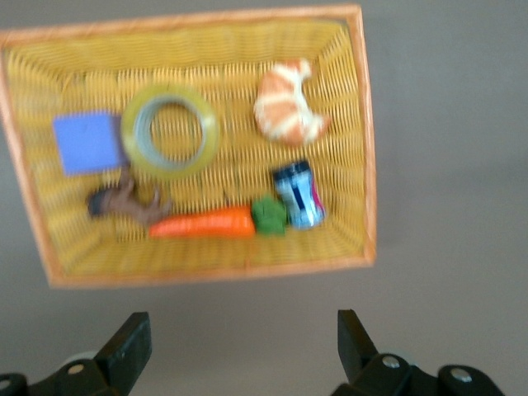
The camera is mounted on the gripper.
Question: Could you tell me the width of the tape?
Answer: The width across the tape works out to 11.0 cm.

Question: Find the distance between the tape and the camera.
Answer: In this image, the depth of the tape is roughly 36.1 cm.

